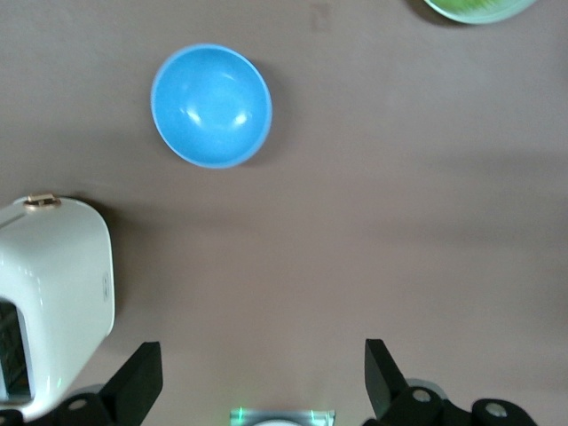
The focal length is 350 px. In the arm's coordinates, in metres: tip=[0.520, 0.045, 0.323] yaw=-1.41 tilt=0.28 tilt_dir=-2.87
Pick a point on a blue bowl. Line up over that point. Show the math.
Blue bowl: pixel (211, 104)
Where the gripper would land: (270, 175)
Error right in the picture ≈ -0.070 m
Error up in the picture ≈ 0.097 m
Picture right, in the arm's axes = (cos(yaw), sin(yaw)) = (cos(-1.41), sin(-1.41)) = (0.160, -0.987)
Picture up, in the arm's axes = (-sin(yaw), cos(yaw)) = (0.987, 0.160)
Move = error right × picture right + error up × picture up = -0.070 × (0.160, -0.987) + 0.097 × (0.987, 0.160) = (0.085, 0.085) m
New position = tip + move = (0.520, 0.045) + (0.085, 0.085) = (0.605, 0.130) m
Length of the move = √(0.085² + 0.085²) = 0.120 m
Lined up to begin with (within 0.02 m)? 0.120 ≥ 0.02, so no
